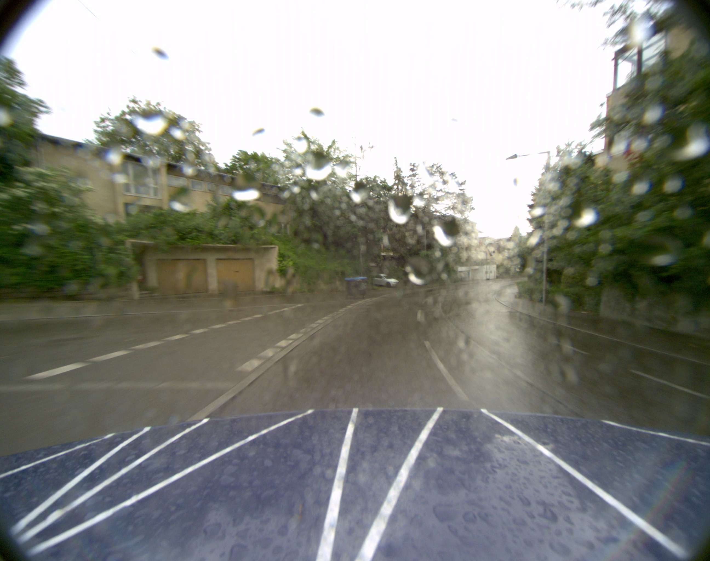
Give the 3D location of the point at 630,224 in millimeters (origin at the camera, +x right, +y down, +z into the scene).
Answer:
(7657, -1642, 6971)

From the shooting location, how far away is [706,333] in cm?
597

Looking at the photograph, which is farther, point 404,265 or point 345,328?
point 404,265

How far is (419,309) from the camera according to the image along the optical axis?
11960mm

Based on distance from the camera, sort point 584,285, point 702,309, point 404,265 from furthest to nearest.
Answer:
point 404,265 > point 584,285 > point 702,309

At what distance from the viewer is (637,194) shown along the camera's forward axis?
643 cm

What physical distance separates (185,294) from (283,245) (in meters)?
8.26

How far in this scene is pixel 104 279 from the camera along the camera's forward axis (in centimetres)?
1046

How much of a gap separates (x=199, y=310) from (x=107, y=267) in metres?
4.50

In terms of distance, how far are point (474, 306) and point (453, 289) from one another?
1114 cm

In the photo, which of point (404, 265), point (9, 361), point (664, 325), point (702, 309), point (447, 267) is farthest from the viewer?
point (447, 267)

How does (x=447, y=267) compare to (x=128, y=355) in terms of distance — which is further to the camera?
(x=447, y=267)

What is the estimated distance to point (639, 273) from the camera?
705 cm

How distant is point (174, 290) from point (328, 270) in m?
9.86

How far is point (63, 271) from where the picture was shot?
31.4ft

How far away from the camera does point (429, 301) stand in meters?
14.9

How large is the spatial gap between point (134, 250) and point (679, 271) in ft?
69.7

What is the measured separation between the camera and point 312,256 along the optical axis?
70.3ft

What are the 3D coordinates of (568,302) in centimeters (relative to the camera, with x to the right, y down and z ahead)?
(983, 89, 1155)

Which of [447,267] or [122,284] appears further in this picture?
[447,267]

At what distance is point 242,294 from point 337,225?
1103cm

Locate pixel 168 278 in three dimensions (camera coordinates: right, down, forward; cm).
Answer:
(-1059, -26, 1407)

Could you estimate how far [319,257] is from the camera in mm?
20439
